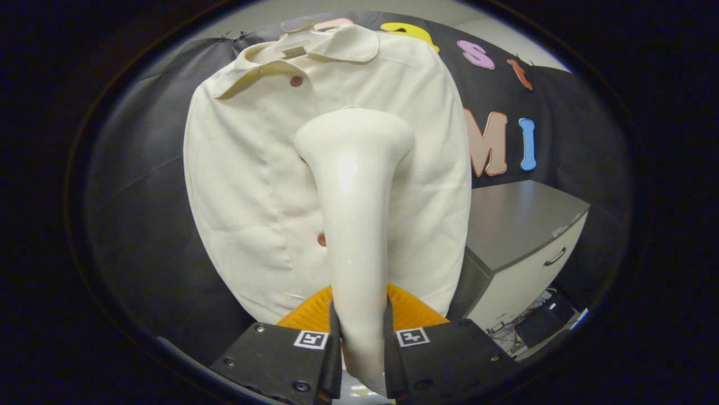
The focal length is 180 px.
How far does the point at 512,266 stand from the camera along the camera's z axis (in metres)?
0.190

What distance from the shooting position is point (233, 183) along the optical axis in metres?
0.171

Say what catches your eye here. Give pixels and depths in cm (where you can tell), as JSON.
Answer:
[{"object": "white garment steamer", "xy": [355, 225], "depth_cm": 9.8}, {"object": "cream collared shirt", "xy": [253, 185], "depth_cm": 17.5}, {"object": "grey-topped cabinet", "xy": [522, 225]}]

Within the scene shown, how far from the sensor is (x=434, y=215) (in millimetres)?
191

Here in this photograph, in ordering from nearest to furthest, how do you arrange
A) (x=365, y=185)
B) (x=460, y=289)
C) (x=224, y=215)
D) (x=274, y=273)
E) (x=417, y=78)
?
(x=365, y=185)
(x=417, y=78)
(x=224, y=215)
(x=274, y=273)
(x=460, y=289)

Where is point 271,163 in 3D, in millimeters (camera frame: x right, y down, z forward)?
(-97, -55, 171)

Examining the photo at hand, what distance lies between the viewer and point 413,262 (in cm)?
20.5

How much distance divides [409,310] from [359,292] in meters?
0.035

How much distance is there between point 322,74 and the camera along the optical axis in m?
0.138

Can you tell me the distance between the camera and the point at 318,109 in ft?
0.506

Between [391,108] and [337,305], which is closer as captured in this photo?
[337,305]

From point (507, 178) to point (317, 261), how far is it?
2.799 feet

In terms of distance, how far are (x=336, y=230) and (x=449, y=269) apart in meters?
0.180

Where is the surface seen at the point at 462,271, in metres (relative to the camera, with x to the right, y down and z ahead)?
(0.157, 0.114, 0.250)

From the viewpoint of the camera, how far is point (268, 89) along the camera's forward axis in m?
0.140

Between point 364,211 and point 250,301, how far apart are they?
268mm

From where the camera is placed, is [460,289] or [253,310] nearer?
[253,310]

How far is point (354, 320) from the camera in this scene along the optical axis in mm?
93
